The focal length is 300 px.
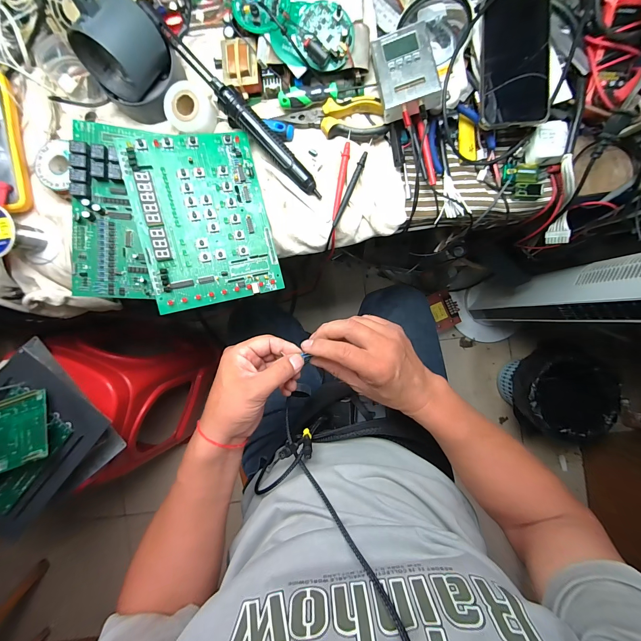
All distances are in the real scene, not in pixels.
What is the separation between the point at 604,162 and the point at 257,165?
48.7cm

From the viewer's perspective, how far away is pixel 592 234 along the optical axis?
1.975ft

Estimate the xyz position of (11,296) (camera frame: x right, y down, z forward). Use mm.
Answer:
(-488, -39, 468)

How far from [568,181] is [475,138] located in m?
0.131

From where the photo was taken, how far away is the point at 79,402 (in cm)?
56.9

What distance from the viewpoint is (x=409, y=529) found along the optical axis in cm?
28.2

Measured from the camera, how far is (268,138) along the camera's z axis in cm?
38.4

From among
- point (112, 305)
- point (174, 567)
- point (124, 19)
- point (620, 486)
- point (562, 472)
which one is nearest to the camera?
point (174, 567)

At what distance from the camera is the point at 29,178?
1.379 ft

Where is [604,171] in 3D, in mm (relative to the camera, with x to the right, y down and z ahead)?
(403, -212, 417)

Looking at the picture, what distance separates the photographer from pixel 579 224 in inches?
21.05

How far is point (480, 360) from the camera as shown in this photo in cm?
107.2

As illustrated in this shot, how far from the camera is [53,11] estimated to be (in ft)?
1.247

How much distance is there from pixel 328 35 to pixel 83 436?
2.515 ft

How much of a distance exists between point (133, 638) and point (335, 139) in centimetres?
57.1

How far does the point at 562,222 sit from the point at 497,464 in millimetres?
374

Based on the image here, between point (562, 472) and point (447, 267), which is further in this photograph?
point (562, 472)

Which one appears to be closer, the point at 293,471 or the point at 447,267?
the point at 293,471

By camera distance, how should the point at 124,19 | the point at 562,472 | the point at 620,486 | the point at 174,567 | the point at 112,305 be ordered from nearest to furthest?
the point at 174,567 < the point at 124,19 < the point at 112,305 < the point at 620,486 < the point at 562,472

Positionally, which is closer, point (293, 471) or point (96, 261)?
point (293, 471)

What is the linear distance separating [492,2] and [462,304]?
0.829 metres

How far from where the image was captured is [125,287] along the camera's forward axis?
0.405 metres

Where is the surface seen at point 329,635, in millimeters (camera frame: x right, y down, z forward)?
(6, 212, 200)
